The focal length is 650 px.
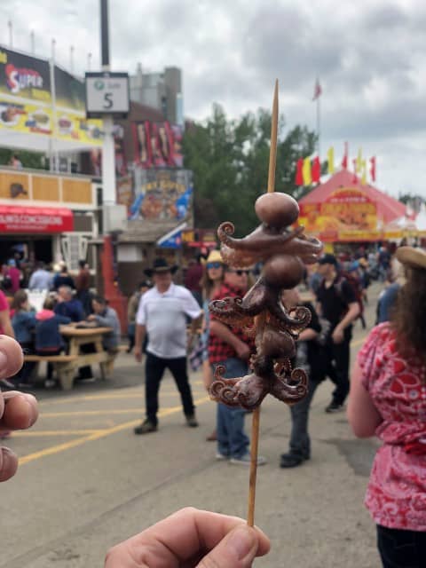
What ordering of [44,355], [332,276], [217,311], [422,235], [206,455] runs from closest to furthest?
[217,311], [206,455], [332,276], [44,355], [422,235]

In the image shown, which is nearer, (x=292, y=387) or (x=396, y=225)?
(x=292, y=387)

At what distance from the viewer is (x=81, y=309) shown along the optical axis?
1092 cm

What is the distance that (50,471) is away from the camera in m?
5.60

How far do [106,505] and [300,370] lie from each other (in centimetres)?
396

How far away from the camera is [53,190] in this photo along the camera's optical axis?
2538cm

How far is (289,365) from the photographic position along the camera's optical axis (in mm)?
1311

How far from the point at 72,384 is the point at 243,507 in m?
5.77

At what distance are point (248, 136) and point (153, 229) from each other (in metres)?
27.1

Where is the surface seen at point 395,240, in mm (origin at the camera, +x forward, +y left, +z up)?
(33125, -9321, 2200)

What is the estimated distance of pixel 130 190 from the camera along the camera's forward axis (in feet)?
142

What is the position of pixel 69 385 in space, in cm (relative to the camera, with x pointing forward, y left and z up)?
(975, 216, -153)

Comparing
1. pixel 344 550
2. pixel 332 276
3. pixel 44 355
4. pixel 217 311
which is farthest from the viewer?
pixel 44 355

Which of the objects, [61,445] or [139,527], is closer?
[139,527]

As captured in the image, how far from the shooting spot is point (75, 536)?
169 inches

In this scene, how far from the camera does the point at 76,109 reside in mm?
31578

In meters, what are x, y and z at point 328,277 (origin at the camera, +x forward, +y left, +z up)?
(7.46, -1.33, 0.08)

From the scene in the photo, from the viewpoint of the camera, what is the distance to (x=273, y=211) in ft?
3.89

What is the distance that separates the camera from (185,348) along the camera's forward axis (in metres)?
6.93

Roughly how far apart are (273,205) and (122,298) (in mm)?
14265

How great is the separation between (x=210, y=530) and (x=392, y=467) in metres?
1.25

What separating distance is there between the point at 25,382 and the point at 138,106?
47156 mm

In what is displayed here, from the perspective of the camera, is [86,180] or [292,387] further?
[86,180]
